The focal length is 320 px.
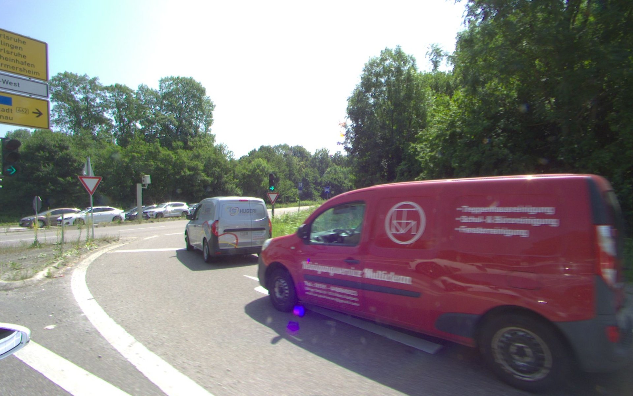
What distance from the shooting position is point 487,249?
2.85m

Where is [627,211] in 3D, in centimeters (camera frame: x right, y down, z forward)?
(272, 6, 284)

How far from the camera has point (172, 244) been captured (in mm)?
12711

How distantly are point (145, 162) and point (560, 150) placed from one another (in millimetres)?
49946

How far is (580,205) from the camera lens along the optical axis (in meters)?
2.51

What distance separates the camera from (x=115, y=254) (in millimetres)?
10121

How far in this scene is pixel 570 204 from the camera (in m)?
2.55

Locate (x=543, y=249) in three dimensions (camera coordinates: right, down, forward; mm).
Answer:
(1818, 349, 2597)

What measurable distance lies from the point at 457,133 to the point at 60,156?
5008 cm

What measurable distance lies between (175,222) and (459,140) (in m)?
20.3

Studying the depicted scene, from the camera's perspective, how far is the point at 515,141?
10795 mm

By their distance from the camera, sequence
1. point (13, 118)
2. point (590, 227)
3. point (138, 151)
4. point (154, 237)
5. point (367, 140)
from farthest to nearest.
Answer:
point (138, 151) > point (367, 140) > point (154, 237) > point (13, 118) > point (590, 227)

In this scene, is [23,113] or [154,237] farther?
[154,237]

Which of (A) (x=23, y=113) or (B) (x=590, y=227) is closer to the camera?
(B) (x=590, y=227)

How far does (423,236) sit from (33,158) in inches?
2147

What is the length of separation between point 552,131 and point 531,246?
1186 centimetres

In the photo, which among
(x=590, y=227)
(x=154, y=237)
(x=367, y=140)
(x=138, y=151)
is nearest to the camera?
(x=590, y=227)

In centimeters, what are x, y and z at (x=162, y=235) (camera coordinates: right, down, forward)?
(-770, 150, 1613)

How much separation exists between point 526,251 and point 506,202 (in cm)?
44

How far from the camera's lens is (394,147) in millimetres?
17139

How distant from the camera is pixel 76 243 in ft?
39.1

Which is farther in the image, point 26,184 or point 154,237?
point 26,184

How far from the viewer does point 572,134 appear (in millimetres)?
10099
